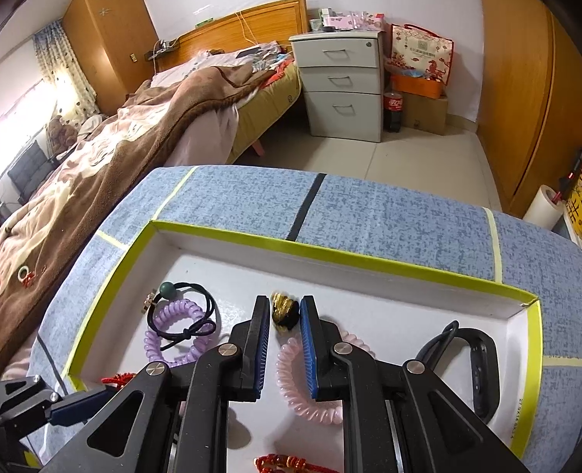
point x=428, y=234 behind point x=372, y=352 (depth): 0.039 m
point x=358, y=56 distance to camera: 0.756 m
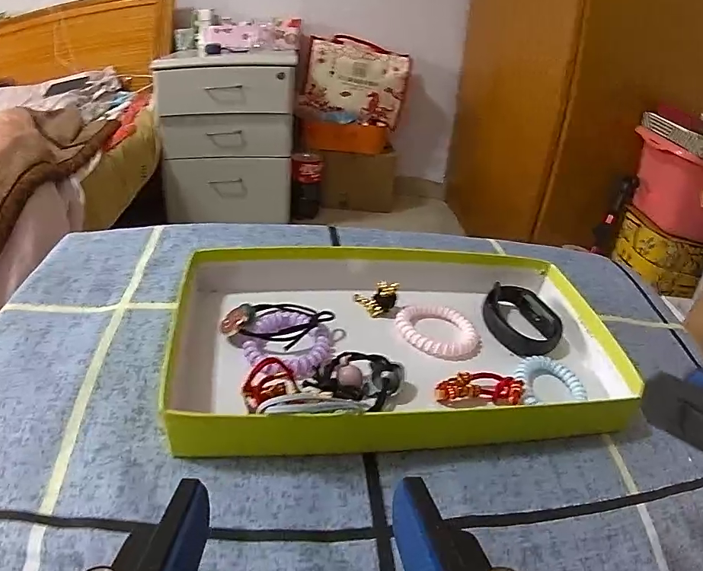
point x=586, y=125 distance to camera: 0.960 m
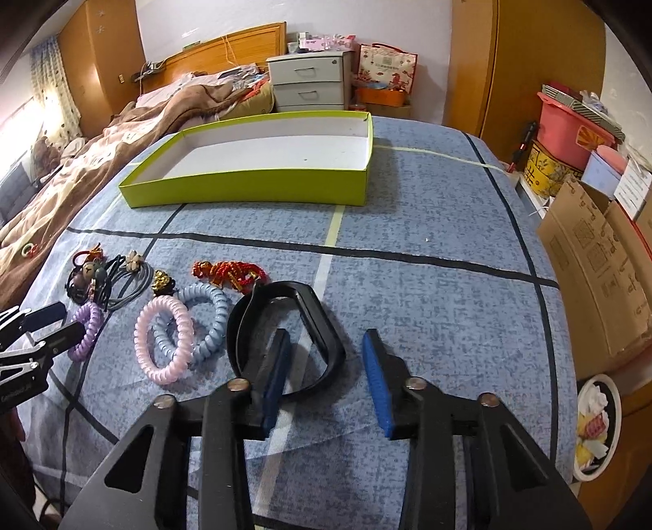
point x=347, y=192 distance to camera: 0.180 m
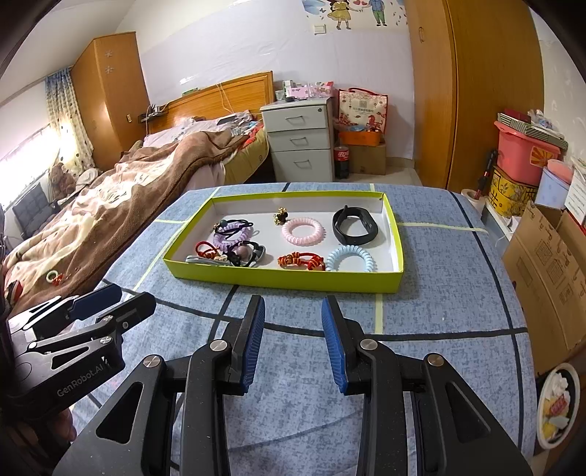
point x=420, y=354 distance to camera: 0.152 m
